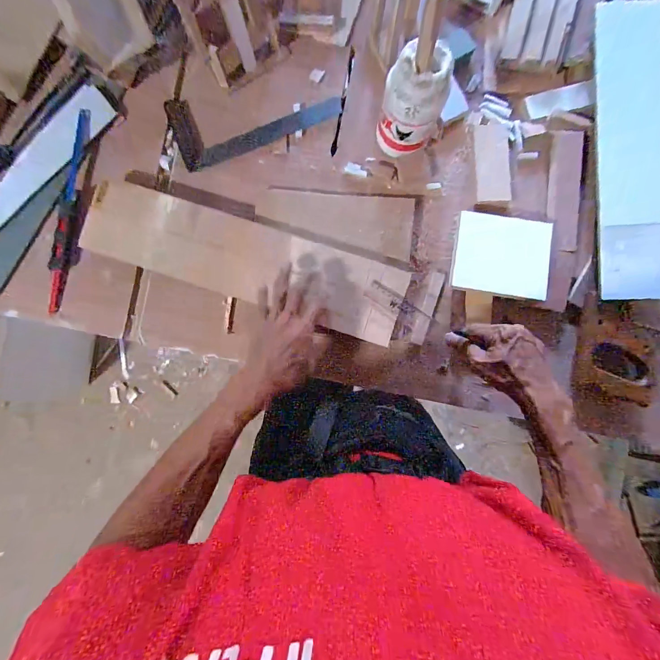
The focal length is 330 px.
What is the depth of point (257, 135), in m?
0.487
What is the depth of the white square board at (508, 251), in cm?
46.4
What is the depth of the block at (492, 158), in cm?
49.0
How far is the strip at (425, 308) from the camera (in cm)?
48.1
